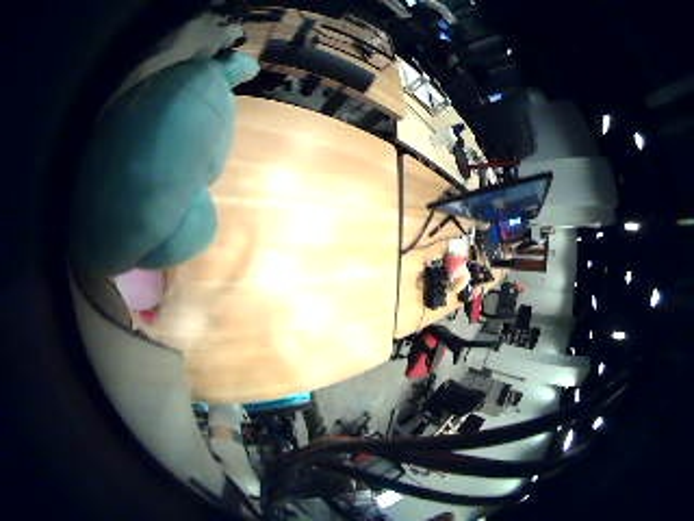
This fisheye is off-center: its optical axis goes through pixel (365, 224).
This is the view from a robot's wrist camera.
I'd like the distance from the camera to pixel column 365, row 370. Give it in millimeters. 427 mm
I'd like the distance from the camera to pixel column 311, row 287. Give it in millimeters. 350 mm
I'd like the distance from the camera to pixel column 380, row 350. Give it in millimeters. 463 mm
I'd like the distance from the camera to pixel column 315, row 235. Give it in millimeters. 359 mm
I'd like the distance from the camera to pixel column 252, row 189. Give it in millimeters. 281 mm
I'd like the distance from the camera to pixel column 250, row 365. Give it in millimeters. 251 mm
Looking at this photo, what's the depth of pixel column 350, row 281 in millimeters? 408 mm
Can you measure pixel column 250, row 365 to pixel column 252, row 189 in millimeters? 388 mm
